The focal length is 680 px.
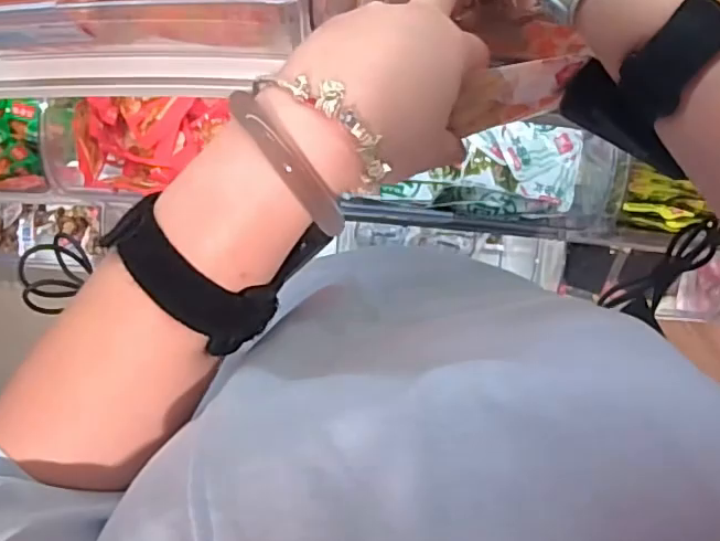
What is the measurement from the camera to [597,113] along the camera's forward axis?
0.957ft

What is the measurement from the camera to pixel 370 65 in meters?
0.239

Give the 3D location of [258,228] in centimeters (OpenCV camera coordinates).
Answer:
(-3.5, -1.5, 23.6)

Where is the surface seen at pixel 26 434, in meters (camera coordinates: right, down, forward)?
(-0.135, 0.064, 0.244)

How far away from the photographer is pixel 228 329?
10.27 inches

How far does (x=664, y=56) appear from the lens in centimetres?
23.8

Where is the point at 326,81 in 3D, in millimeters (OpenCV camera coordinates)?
(-12, -66, 233)

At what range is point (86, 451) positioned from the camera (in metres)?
0.243

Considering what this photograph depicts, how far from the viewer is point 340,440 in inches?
8.04

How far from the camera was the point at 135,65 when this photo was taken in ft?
1.441

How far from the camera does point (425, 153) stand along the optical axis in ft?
0.863

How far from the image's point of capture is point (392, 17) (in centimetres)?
25.8
